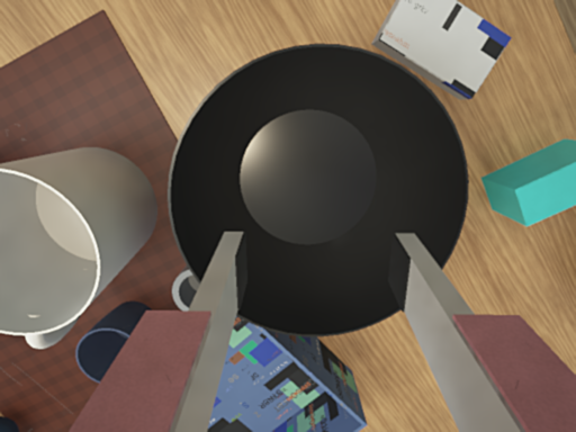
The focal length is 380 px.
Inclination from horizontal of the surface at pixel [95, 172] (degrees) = 89
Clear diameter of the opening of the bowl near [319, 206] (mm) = 171
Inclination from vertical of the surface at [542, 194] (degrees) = 90
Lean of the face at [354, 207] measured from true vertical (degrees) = 90
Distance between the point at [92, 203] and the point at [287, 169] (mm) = 138
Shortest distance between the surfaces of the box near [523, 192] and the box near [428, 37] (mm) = 64
